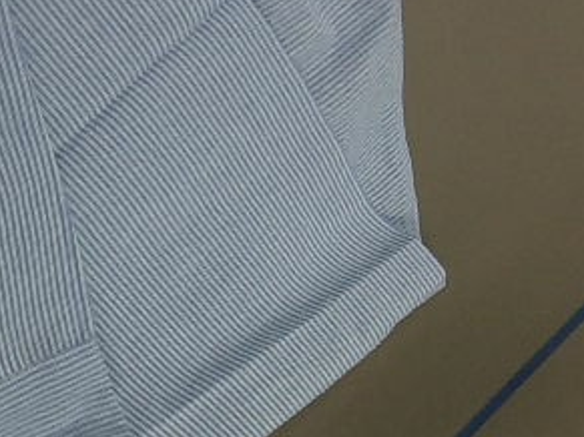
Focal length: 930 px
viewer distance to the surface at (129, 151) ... 0.33 m
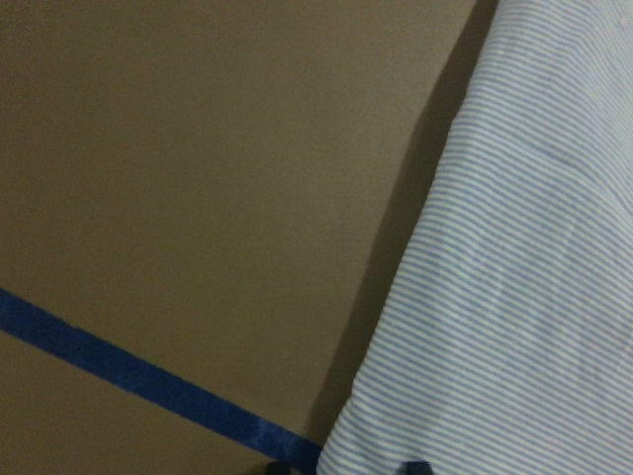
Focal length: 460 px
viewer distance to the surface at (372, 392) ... 0.15 m
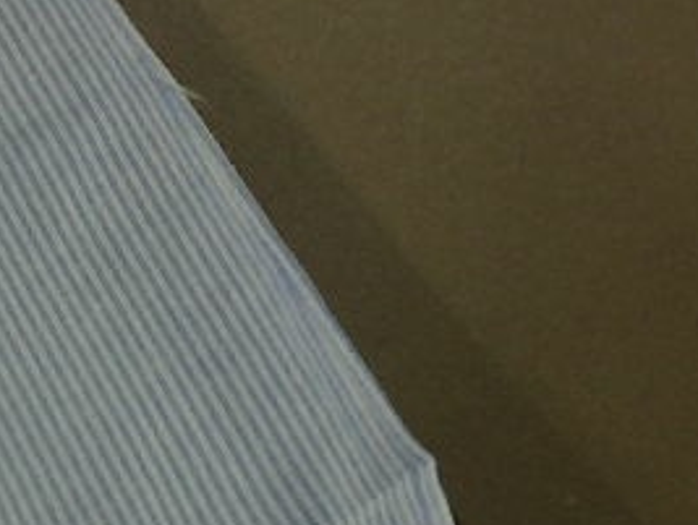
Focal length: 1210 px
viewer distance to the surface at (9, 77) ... 0.22 m
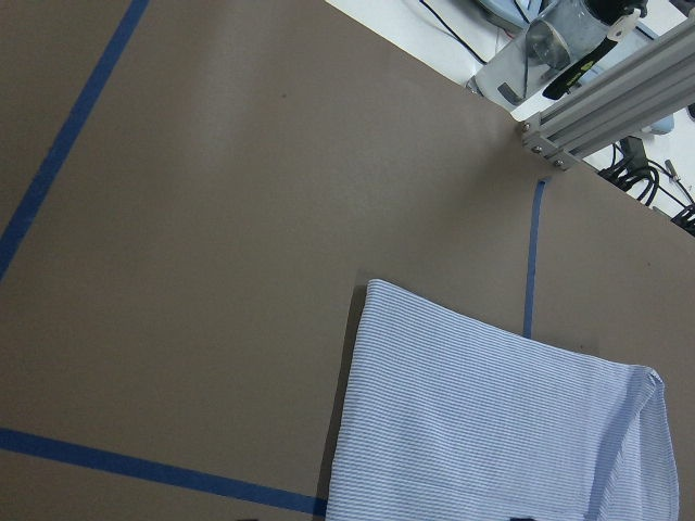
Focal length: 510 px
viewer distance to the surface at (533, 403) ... 0.44 m
